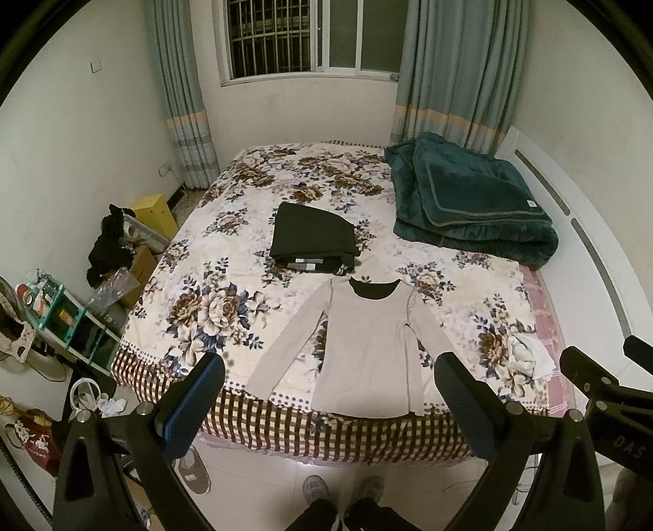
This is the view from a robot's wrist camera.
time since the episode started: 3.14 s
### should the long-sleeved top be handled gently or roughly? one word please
gently

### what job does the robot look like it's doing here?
it looks like it's folding clothes on a bed.

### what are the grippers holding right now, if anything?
nothing that i can see

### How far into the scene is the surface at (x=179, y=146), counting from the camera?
approximately 1846 mm

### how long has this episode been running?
it has been running for 3.14 s.

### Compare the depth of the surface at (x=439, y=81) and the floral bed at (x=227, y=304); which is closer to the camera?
the floral bed at (x=227, y=304)

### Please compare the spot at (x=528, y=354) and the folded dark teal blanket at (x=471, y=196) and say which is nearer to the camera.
the spot at (x=528, y=354)

